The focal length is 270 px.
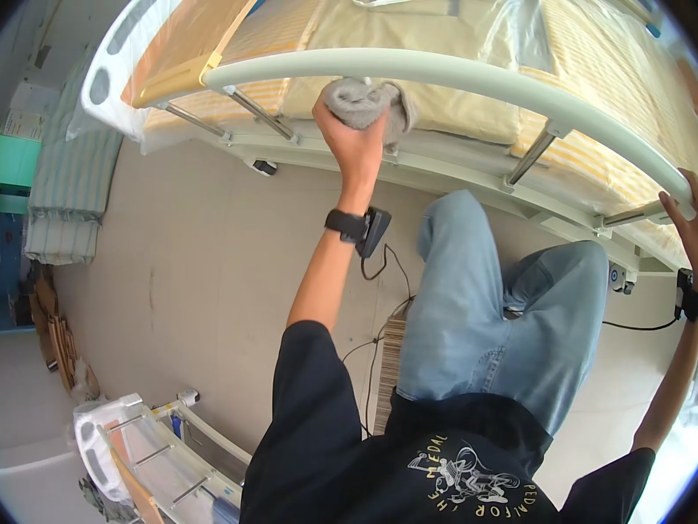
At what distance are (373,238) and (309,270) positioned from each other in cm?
10.1

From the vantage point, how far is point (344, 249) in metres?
0.332

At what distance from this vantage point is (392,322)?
0.564 meters

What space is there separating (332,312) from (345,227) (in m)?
0.110

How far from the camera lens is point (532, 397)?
330mm

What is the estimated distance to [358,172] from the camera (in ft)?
1.008

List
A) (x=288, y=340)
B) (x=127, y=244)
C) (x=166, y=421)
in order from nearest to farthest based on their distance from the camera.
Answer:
(x=288, y=340) → (x=166, y=421) → (x=127, y=244)

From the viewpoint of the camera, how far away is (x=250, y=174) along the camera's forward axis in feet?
3.790

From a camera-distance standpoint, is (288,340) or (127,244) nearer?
(288,340)

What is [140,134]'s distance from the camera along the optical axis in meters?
0.734

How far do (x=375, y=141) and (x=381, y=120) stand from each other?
2.9cm

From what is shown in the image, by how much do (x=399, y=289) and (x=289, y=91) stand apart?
75.7cm

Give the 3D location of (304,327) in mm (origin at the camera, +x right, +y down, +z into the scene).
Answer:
(-54, 79, 317)

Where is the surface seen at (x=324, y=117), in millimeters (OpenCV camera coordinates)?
(-30, -181, 301)

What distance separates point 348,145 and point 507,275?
733 millimetres

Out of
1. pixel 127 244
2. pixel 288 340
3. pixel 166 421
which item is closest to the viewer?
pixel 288 340

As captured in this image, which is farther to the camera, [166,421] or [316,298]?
[166,421]

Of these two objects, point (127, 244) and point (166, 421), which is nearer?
point (166, 421)

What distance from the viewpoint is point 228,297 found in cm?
125.9

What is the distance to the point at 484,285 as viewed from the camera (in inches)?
16.00

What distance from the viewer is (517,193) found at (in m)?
0.489

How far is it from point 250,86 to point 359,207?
48.4cm

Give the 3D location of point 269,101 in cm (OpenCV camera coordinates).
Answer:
(-17.5, -36.5, 50.9)
